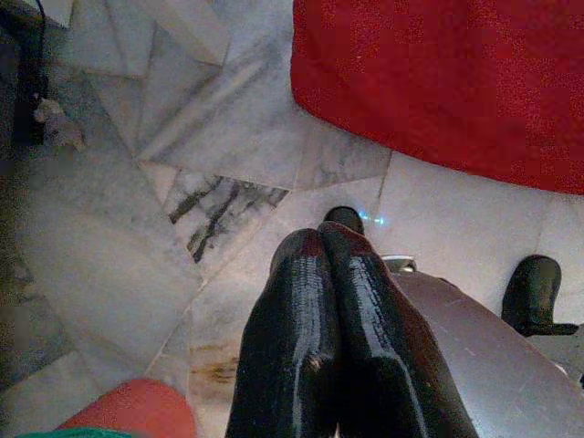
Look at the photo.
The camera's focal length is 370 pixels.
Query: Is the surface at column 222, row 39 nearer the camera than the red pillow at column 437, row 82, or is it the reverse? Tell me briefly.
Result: Pretty sure it's the red pillow at column 437, row 82.
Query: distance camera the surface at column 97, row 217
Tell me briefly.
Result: Somewhere near 67.5cm.
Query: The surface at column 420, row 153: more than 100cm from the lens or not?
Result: no
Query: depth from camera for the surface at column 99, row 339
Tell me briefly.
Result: 69.0cm or so.
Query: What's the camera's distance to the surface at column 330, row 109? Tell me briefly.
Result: I'd say 53.9cm.
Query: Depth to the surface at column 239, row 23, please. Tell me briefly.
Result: 61.9cm from the camera.
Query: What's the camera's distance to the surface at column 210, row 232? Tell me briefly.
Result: It's roughly 65.1cm from the lens.
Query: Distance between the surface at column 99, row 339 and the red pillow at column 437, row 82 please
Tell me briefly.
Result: About 70.7cm apart.
